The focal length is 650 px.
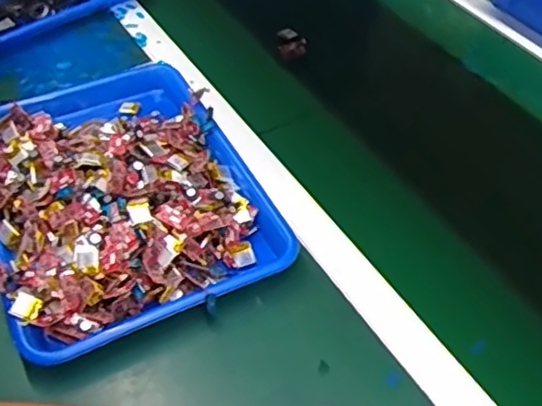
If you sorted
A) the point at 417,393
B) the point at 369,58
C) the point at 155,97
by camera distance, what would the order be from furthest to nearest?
the point at 369,58 → the point at 155,97 → the point at 417,393

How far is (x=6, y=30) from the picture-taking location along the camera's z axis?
81.7 cm

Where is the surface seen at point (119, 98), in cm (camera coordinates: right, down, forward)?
(-17.2, -11.9, 73.6)

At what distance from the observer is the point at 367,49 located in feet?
6.691

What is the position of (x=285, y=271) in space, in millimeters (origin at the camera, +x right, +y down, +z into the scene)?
(13, 61, 575)

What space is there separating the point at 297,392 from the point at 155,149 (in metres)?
0.263

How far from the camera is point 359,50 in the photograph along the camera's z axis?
80.22 inches

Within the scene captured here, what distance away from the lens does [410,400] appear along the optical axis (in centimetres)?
50.6

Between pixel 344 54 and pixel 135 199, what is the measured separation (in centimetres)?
155.8

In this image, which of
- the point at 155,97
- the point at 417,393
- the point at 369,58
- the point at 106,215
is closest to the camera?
the point at 417,393

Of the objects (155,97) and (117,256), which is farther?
(155,97)

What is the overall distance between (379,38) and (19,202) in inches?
64.97

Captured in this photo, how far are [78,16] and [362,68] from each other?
4.476 ft

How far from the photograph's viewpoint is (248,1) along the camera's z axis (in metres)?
1.829

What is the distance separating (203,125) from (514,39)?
1.531 feet

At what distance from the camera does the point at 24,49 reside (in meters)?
0.814

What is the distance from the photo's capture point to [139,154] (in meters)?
0.611

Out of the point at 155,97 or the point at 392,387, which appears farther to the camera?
the point at 155,97

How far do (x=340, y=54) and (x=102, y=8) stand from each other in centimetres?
125.5

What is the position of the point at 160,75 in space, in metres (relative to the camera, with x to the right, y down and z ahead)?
(-0.127, -0.147, 0.745)

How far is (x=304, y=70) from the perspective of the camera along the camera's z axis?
6.542 ft

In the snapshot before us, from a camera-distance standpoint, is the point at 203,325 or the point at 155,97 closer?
the point at 203,325

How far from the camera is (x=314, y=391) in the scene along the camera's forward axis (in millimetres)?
518
